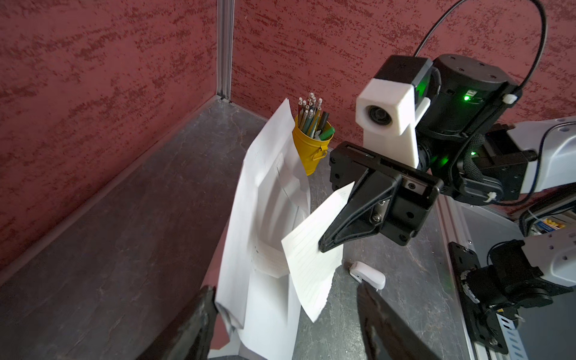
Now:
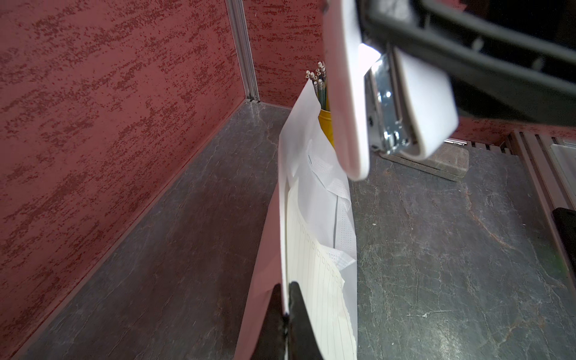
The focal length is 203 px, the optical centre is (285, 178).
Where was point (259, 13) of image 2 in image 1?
[250, 18]
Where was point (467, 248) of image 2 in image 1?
[399, 269]
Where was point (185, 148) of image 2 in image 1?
[145, 138]
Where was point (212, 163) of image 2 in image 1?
[178, 161]
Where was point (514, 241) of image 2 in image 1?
[427, 265]
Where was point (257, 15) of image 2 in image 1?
[247, 18]
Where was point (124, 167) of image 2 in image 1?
[67, 152]
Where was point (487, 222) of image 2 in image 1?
[411, 248]
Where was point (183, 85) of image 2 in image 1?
[157, 69]
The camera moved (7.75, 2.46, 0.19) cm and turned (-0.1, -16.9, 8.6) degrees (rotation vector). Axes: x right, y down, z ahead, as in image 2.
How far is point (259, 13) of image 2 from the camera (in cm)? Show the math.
In image 1: (250, 18)
Lens distortion: small, but non-square pixels can throw off triangulation
Estimated depth ≈ 53.5 cm
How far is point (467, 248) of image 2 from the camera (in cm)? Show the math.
In image 1: (399, 269)
Lens distortion: small, but non-square pixels can throw off triangulation
Estimated depth ≈ 33.9 cm
